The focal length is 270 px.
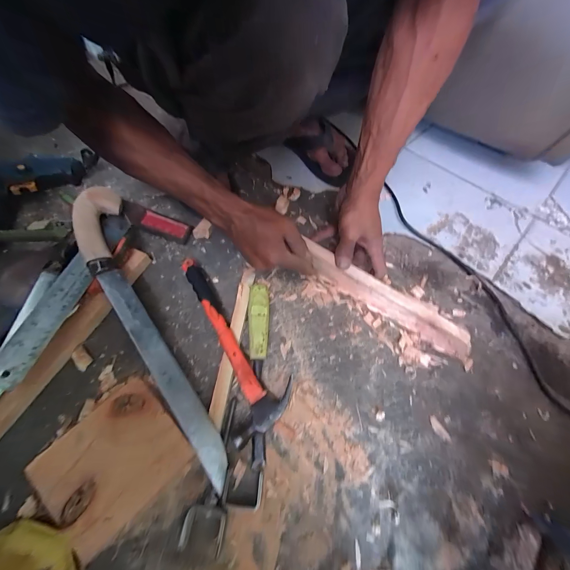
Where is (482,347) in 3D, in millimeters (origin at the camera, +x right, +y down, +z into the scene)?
(297, 94, 408)

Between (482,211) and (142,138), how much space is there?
59.6cm

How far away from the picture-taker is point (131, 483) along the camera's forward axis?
0.950ft

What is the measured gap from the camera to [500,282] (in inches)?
17.76

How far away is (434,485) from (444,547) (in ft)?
0.178

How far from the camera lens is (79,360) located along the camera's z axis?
0.357 metres

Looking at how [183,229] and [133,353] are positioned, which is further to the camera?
[183,229]

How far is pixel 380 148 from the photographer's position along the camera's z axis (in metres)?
0.344

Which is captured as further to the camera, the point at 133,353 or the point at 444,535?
the point at 133,353

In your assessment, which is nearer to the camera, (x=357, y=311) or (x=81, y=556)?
(x=81, y=556)

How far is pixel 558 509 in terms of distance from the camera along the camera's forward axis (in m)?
0.313

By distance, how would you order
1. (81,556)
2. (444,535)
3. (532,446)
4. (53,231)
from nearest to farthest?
(81,556)
(444,535)
(532,446)
(53,231)

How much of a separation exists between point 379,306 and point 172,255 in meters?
0.347

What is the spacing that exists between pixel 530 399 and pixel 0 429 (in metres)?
0.664

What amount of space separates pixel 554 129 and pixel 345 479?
2.001 feet

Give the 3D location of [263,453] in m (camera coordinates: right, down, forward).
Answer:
(-0.026, 0.201, 0.324)

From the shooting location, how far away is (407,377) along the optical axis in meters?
0.378

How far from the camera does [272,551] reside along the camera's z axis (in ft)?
0.929

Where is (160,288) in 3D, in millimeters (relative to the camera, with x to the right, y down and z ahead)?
(-198, 5, 431)

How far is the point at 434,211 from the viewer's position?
53.9 centimetres

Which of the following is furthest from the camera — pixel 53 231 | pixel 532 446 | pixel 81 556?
pixel 53 231

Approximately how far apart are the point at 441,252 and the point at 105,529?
58.4 cm

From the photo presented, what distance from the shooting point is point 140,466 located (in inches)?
11.69
